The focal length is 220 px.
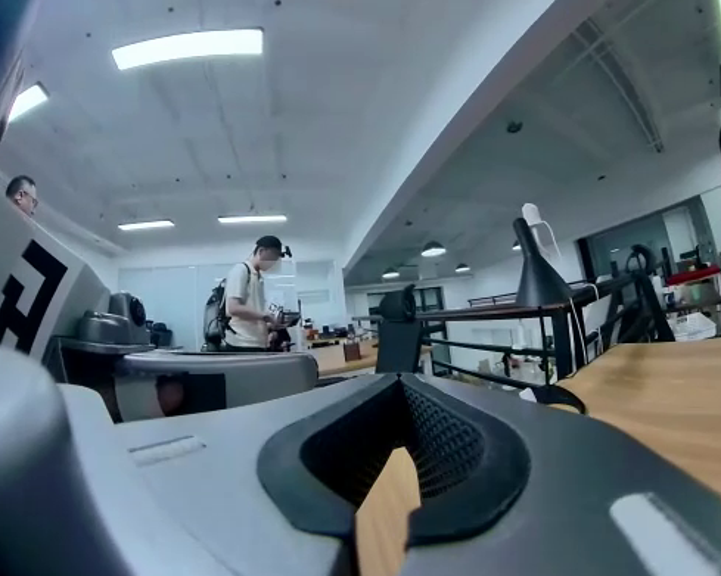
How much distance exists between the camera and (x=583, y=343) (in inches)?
24.00

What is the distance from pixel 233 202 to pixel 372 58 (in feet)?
13.190

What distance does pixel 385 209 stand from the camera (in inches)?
92.47

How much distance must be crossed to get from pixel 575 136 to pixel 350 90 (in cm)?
364.5

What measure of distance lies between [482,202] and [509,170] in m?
1.193

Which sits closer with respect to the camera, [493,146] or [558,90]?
[558,90]

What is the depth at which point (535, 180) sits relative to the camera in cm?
337.8

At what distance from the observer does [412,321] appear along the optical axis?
932 mm

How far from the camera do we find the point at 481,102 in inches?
34.80

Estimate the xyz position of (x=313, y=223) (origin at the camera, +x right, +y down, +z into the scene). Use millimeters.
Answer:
(-1173, -1548, 5279)

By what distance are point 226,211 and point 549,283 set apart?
5.881 m

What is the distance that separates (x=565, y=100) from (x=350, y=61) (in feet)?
9.373

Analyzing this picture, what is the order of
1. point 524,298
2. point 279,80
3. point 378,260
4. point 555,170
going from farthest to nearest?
point 378,260 > point 555,170 > point 279,80 > point 524,298

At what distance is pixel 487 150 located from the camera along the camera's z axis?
9.034 ft

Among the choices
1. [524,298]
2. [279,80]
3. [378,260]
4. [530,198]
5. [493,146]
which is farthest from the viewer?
[378,260]

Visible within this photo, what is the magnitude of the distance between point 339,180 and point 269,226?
82.70 inches

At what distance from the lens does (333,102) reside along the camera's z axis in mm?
2264

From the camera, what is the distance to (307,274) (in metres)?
5.068

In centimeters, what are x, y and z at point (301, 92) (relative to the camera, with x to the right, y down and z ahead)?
(-81.3, -230.5, 209.2)

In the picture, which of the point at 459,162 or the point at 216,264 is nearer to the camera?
the point at 459,162

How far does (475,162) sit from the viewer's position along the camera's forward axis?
3054 mm

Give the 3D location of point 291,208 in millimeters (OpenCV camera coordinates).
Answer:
(-1628, -1781, 4887)
